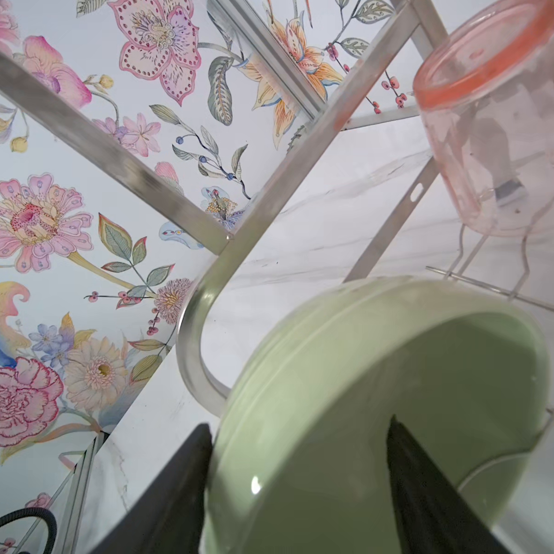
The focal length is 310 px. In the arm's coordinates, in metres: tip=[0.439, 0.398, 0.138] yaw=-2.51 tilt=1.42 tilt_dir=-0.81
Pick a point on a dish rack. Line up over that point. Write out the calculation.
Dish rack: at (415, 21)
Going straight down, the gripper lands at: (293, 439)
Offset right in the picture: about 0.111 m
Offset up in the picture: about 0.168 m
Picture right, in the arm's axes = (cos(yaw), sin(yaw)) = (cos(-2.51), sin(-2.51)) = (-0.807, -0.590)
Picture up, in the arm's axes = (-sin(yaw), cos(yaw)) = (0.590, -0.807)
Move = offset right * picture right + offset up * picture up = 0.111 * (-0.807, -0.590) + 0.168 * (0.590, -0.807) = (0.010, -0.201) m
Goal = tip + move = (0.439, 0.398) + (0.010, -0.201) = (0.449, 0.197) m
Distance to move = sqrt(0.010^2 + (-0.201)^2) = 0.201 m
Lined up already (within 0.02 m)? 0.201 >= 0.02, so no
